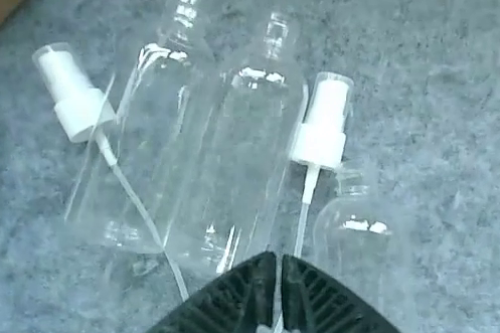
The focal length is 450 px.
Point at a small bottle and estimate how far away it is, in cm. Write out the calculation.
Position in the image: (129, 185)
Edges: (115, 108), (199, 139)
Size in pixels = sqrt((199 - 115)^2 + (139 - 108)^2) = 90 px
True size: about 4.4 cm
Distance from the camera = focal length * true size / size in pixels = 450 * 4.4 / 90 = 22.0 cm
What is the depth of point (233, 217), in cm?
21.8
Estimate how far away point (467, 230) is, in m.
0.21
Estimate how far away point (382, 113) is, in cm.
21.7
